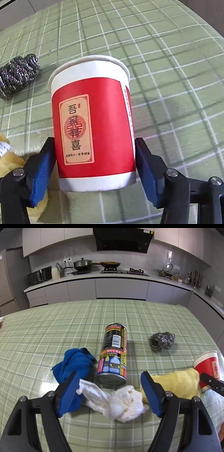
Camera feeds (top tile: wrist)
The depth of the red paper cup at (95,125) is 91 millimetres.
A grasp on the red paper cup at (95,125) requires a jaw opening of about 52 millimetres.
